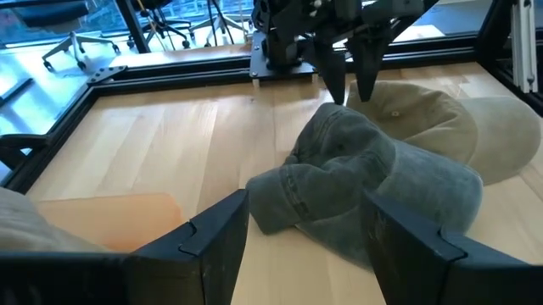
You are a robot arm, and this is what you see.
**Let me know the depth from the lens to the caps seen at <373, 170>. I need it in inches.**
9.8

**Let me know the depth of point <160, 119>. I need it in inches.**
18.1

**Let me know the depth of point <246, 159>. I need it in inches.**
14.7

